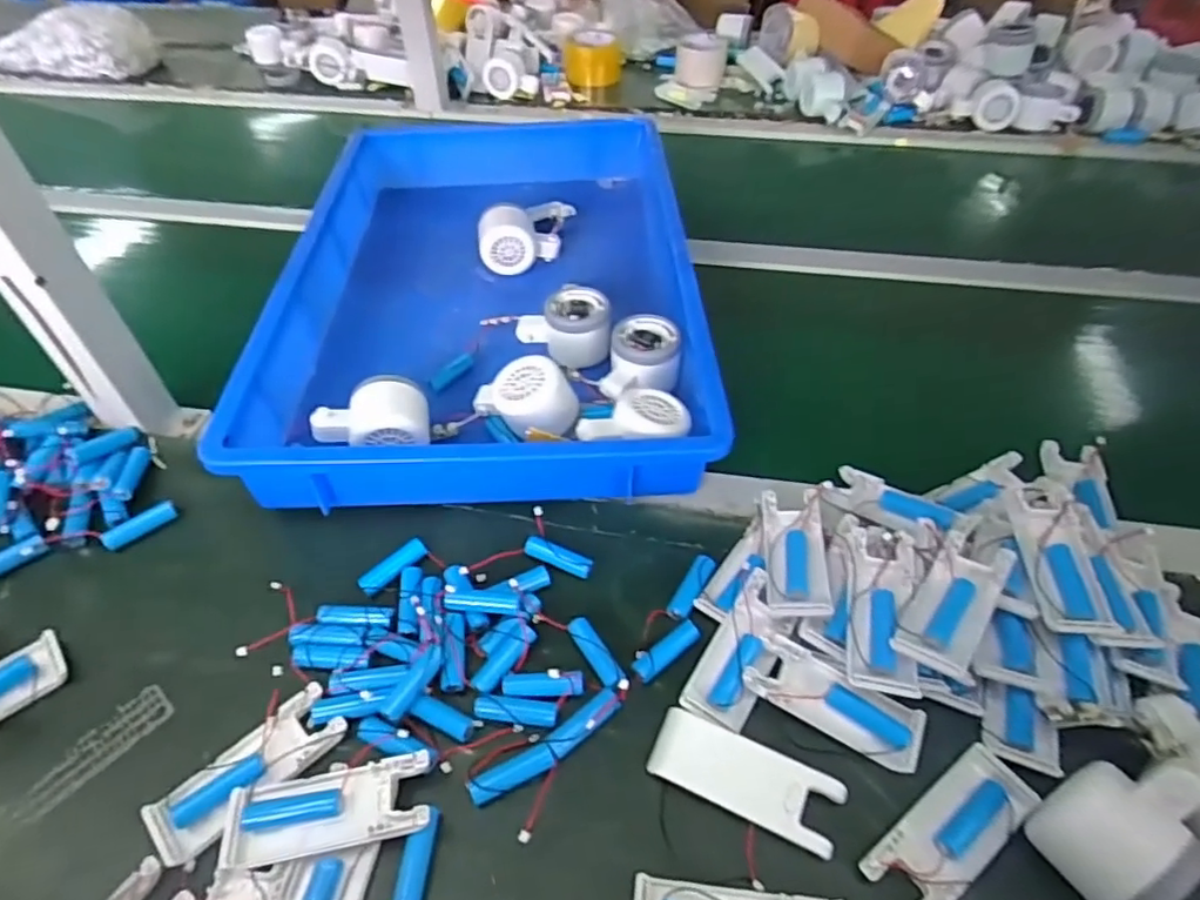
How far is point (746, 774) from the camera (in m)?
0.38
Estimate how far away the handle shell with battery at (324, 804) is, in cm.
37.6
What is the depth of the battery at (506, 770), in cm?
39.7
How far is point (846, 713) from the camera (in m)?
0.40
